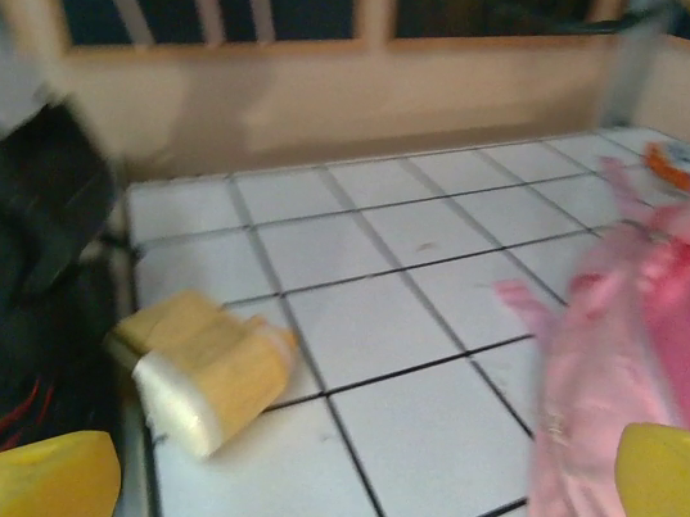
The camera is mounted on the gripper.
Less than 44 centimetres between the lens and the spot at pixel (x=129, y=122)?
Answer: No.
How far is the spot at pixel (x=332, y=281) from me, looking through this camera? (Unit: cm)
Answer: Approx. 39.5 centimetres.
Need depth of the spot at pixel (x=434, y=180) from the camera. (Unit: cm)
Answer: Approx. 55.0 centimetres.
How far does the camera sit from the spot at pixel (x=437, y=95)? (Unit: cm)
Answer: Approx. 66.8 centimetres.
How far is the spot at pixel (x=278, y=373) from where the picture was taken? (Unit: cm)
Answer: Approx. 27.5 centimetres.
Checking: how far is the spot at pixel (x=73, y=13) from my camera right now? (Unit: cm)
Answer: Approx. 48.2 centimetres.
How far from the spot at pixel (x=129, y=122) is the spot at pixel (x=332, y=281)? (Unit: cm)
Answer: Approx. 32.2 centimetres.
